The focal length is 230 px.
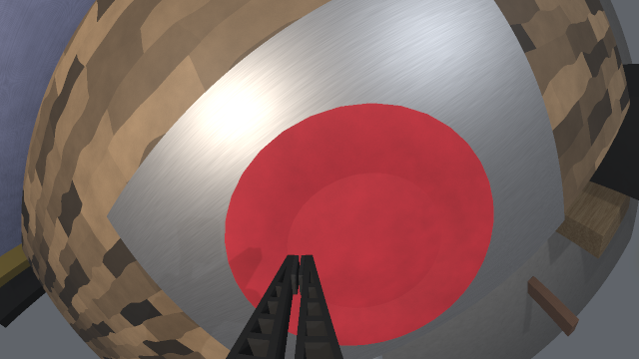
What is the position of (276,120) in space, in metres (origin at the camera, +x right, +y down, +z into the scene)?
(-0.036, -0.049, 0.181)

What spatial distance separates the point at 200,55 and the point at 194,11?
53mm

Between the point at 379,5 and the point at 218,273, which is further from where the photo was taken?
the point at 218,273

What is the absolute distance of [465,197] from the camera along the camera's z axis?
0.181 m

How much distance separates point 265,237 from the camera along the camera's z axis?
7.74 inches

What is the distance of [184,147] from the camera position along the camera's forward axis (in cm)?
18.8

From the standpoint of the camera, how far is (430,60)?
6.47 inches

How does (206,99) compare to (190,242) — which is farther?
(190,242)

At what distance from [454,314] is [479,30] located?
34.2 centimetres

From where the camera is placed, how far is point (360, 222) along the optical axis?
0.197m

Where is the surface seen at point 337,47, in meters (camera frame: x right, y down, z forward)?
(0.015, -0.108, 0.165)

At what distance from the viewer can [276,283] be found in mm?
79

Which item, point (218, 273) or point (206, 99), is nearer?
point (206, 99)

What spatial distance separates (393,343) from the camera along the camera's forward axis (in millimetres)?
247

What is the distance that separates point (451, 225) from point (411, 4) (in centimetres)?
21.2

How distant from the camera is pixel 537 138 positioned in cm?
17.5

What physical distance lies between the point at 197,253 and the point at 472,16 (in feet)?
1.248
